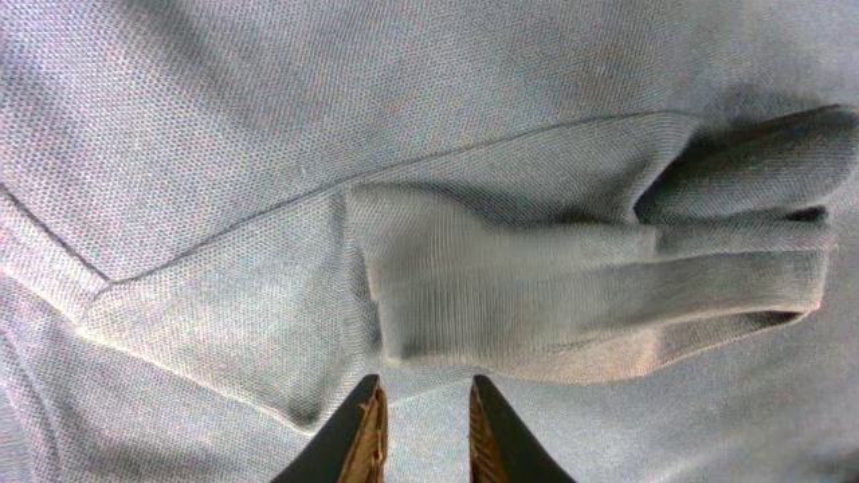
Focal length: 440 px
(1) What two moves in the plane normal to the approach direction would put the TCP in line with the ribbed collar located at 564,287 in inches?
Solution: Right 1.7 inches, up 0.0 inches.
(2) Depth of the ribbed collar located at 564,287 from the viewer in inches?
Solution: Roughly 5.3 inches.
